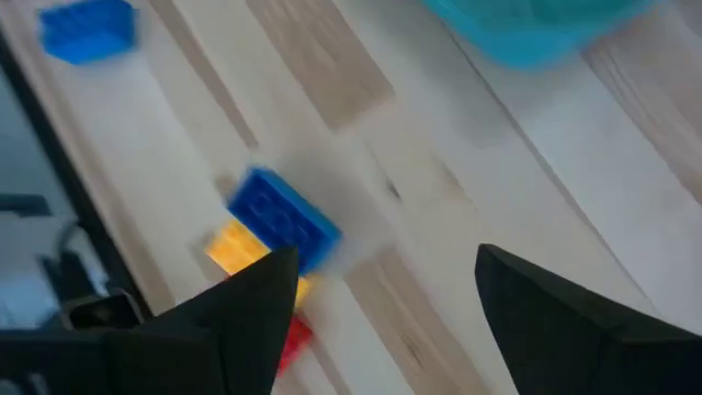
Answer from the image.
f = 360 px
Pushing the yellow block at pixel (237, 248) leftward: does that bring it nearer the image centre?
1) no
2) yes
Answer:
1)
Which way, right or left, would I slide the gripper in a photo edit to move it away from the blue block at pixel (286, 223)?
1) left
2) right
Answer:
2)
